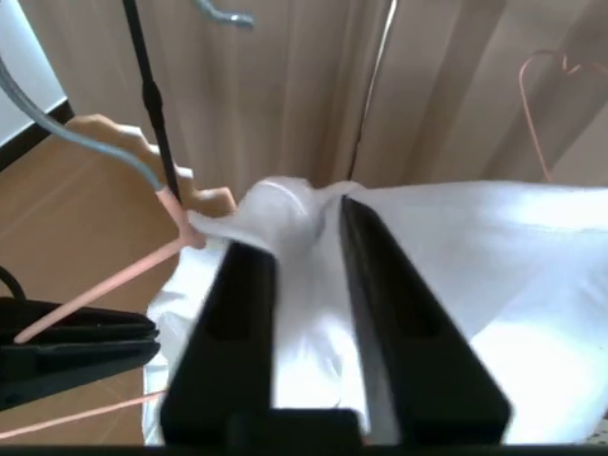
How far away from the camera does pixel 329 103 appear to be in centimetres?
100.1

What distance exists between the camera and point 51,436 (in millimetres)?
1119

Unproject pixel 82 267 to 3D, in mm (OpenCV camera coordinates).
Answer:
(-790, 143, 1425)

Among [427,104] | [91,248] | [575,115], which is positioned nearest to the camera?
[575,115]

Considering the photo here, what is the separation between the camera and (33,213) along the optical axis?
153.5 centimetres

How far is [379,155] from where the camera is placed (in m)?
1.031

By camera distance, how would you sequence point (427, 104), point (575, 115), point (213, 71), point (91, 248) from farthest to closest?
point (91, 248) → point (213, 71) → point (427, 104) → point (575, 115)

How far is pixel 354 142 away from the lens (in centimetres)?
99.9

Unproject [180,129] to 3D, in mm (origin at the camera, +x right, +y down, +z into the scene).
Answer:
(-428, -341, 1410)

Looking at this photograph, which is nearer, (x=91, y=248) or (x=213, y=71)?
(x=213, y=71)

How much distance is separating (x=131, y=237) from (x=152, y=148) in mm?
438

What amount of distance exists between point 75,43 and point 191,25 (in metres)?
0.679

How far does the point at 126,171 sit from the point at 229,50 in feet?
2.971

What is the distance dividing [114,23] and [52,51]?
52.8 cm

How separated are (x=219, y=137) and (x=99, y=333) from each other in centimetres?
114.8

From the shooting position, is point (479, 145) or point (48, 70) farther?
point (48, 70)

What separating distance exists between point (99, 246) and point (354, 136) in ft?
3.446

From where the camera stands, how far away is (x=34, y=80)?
1633 millimetres

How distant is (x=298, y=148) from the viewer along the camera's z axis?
116.7 cm

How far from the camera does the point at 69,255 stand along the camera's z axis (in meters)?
1.449

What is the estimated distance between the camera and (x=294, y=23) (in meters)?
0.873

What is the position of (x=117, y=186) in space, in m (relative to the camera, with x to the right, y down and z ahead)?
(-0.770, -0.170, 1.657)
